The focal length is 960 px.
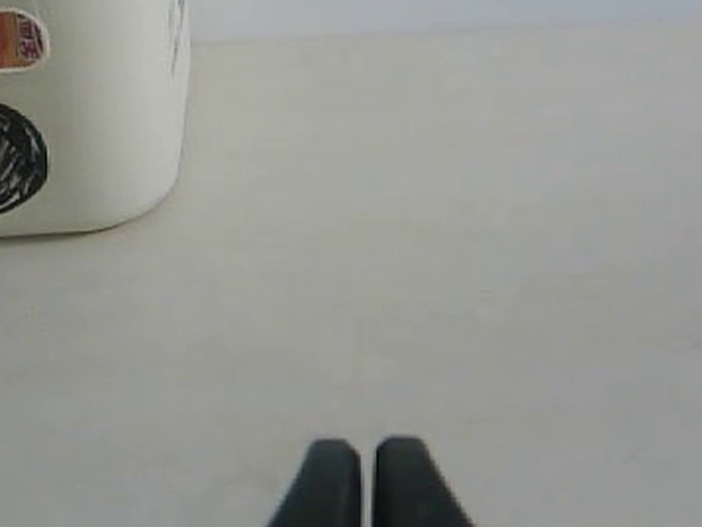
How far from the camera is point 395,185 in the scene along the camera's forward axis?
506 mm

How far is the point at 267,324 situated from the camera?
1.357ft

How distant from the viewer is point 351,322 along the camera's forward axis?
413 millimetres

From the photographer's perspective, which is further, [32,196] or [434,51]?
[434,51]

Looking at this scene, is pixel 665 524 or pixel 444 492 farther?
pixel 665 524

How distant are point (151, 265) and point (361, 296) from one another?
10.1cm

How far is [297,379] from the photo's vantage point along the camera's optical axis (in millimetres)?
385

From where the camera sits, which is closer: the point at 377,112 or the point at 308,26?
the point at 377,112

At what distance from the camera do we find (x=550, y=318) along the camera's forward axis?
413mm

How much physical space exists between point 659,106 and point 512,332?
0.24 metres

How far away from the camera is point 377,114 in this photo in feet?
1.87

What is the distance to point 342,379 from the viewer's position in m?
0.38

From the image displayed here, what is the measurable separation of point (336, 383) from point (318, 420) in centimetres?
2.1

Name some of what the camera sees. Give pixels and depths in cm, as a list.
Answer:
- circle bin (108, 112): 43.7 cm

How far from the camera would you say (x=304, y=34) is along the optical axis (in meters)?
0.67

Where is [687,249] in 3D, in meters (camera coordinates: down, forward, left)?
(-0.006, 0.452, -0.158)

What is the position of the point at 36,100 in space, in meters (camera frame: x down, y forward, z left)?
(-0.070, 0.422, 0.136)

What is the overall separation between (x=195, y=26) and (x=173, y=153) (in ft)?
0.65
